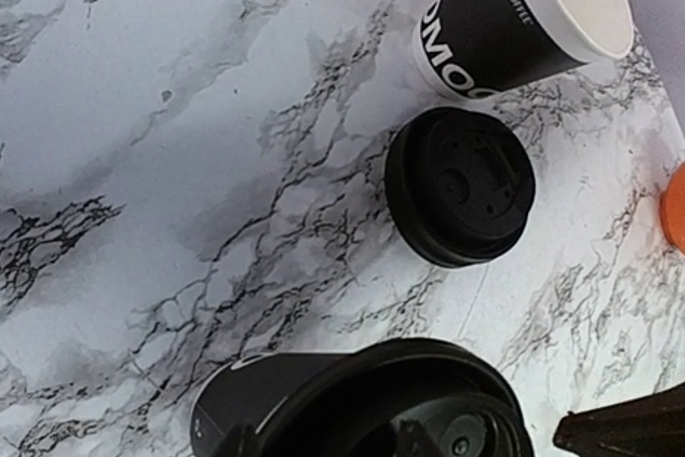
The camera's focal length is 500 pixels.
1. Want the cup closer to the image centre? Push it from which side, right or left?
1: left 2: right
2
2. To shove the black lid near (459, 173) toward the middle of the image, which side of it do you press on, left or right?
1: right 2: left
1
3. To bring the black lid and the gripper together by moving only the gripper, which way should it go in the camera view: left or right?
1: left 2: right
2
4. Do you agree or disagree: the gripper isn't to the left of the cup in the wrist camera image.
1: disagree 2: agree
1
